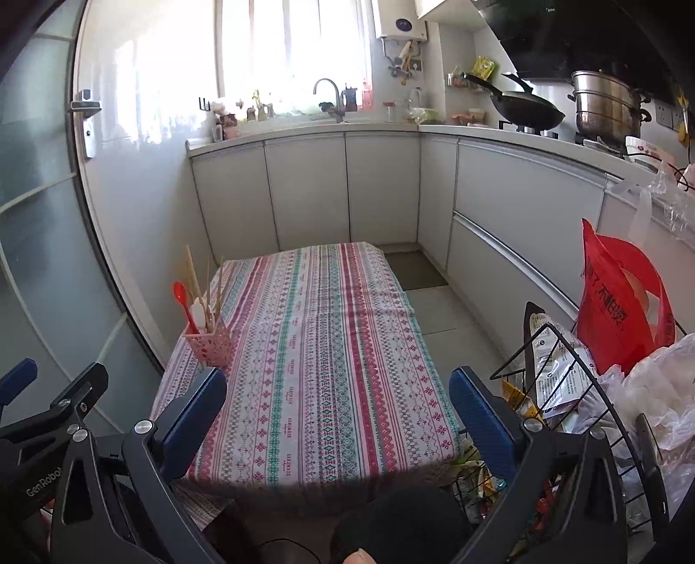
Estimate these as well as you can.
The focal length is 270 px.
> Find the distance between the spot at (274, 132) and the camera. (Unit: cm)
110.4
> distance from the spot at (223, 231) to the spot at (238, 118)? (Unit: cm)
89.4
> In this picture, how far from the camera is the spot at (238, 172)? (Unit: cm)
119.8
> Work out how far the spot at (239, 419) is from the camera's viewpoint. (Unit: cm)
43.4
> Is the spot at (528, 191) further back in the scene than the spot at (309, 115)?
Nope
> Tell me how far into the scene the spot at (238, 118) sits, measured from the camera. (Unit: cm)
148.4
> Any idea how far the spot at (239, 419) is from the spot at (309, 115)? (Unit: cm)
167.1
> Could you estimate how far the spot at (223, 231) is from the camera? (Unit: cm)
136.6
